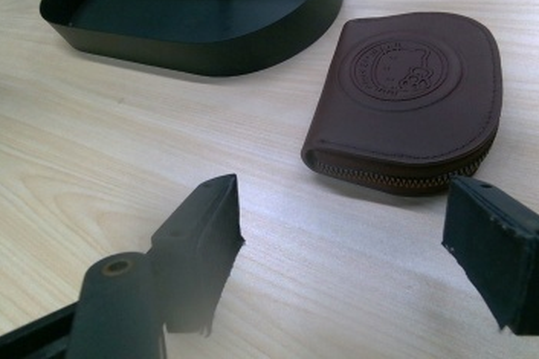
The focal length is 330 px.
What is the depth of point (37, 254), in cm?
18.7
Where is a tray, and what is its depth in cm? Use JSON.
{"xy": [156, 26], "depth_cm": 29.2}
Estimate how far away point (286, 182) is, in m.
0.177
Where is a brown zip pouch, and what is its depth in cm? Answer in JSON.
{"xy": [403, 129], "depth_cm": 14.6}
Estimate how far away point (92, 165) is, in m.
0.216
